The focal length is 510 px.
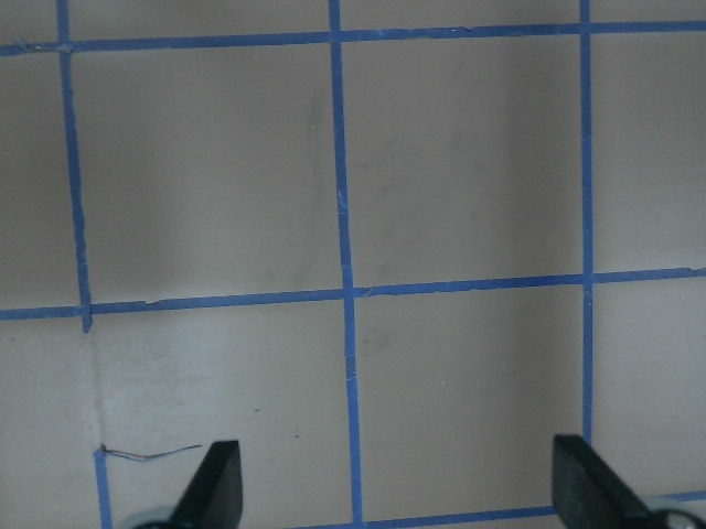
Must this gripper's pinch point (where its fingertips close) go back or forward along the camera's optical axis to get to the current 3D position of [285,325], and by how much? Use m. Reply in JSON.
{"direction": "forward", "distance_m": 0.335}

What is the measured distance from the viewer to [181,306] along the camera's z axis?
487 mm

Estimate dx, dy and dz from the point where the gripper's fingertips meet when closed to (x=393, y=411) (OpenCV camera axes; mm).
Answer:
(26, 89, 350)

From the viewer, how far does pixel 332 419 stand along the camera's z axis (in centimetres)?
50.6

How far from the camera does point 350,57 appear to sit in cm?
47.5

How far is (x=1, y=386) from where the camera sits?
48.3 cm

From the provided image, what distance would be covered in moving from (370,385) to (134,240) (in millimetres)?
263

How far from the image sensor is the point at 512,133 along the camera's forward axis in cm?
49.1

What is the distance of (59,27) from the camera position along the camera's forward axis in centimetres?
45.6

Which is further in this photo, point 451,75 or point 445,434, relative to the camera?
point 445,434

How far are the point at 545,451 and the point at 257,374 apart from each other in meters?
0.303

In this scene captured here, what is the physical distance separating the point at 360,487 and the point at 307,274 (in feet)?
0.726

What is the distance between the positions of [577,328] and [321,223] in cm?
27.6

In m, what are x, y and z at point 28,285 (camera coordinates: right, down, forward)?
(-0.304, 0.020, 0.476)

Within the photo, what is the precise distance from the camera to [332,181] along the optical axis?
485 mm

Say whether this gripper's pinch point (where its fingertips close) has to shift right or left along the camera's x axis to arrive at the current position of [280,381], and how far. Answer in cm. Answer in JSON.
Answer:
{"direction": "left", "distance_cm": 8.4}

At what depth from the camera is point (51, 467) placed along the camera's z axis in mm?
493

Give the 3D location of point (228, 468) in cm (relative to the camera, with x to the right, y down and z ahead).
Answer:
(-3.2, 5.3, 13.2)

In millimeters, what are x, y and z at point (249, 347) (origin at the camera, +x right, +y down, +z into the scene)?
(-102, 80, 495)

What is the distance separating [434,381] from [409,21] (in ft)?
1.132

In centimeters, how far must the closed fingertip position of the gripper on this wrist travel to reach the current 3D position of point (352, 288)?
33.8

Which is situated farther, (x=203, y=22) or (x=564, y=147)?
(x=564, y=147)

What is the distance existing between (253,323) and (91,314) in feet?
0.495

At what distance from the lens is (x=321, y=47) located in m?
0.473
